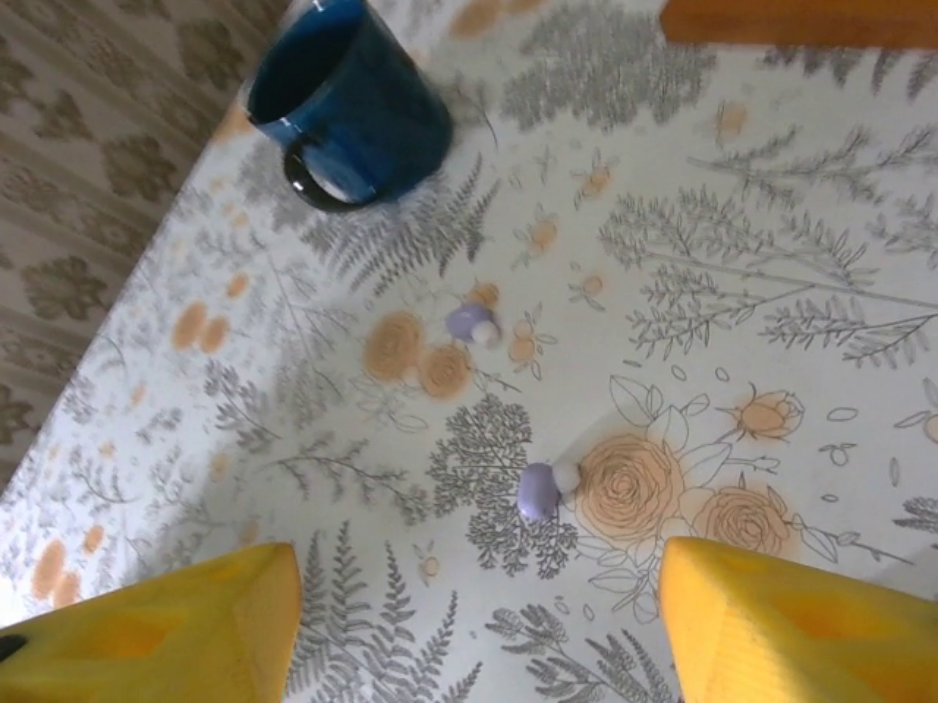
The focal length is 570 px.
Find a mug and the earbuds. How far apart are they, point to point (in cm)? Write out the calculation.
Mug: at (346, 103), depth ≈ 28.2 cm
Earbuds: at (538, 488), depth ≈ 21.7 cm
Gap across the image ≈ 19.6 cm
Depth gap = 28.2 - 21.7 = 6.5 cm
Distance = √(gap across the image² + depth gap²) = √(19.6² + 6.5²) = 20.6 cm
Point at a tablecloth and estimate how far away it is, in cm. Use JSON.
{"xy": [762, 308], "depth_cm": 21.0}
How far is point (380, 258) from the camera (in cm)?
34.1
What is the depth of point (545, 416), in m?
0.24
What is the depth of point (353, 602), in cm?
25.9
